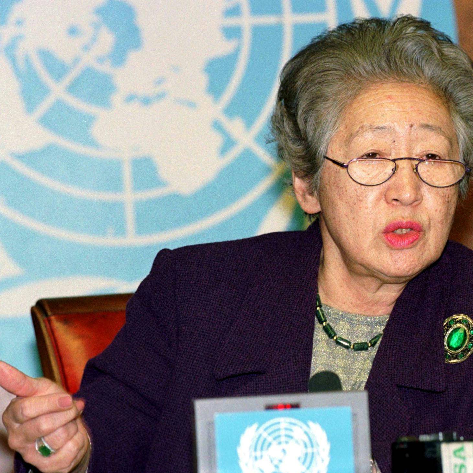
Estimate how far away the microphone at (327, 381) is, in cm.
291.9
